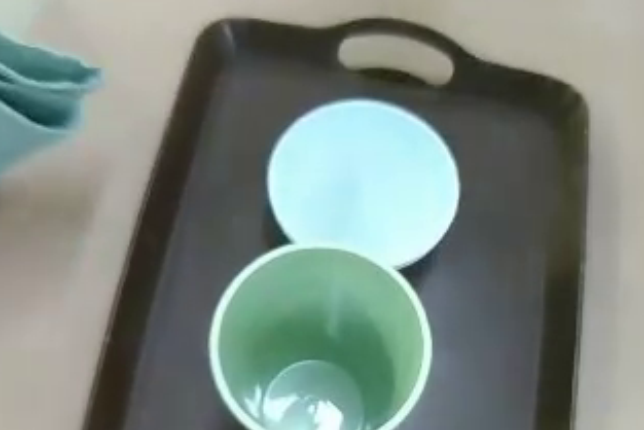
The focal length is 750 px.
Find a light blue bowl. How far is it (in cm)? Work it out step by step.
Position in the image: (363, 173)
Opposite edges: (273, 155), (456, 202)
Span in pixels = √((456 - 273)² + (202 - 155)²) = 189 px
Physical span ≈ 11.4 cm
Distance from the camera = focal length × physical span / span in pixels = 750 × 11.4 / 189 = 45.2 cm
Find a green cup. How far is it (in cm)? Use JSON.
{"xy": [322, 348], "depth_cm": 42.6}
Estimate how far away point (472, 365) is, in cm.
46.7
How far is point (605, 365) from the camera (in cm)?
48.2
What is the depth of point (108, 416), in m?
0.417
